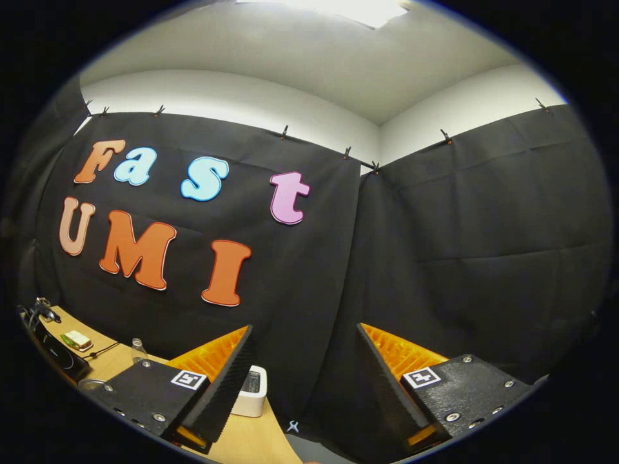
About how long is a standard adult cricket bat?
Just under one metre
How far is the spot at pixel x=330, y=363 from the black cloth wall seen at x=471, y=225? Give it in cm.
about 87.2 cm
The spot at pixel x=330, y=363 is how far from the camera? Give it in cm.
about 77.4 cm
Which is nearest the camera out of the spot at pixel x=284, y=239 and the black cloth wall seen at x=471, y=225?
the black cloth wall seen at x=471, y=225
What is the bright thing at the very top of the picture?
A ceiling light
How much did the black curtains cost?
Can't tell from the photo
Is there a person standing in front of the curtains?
No, nobody is standing there.
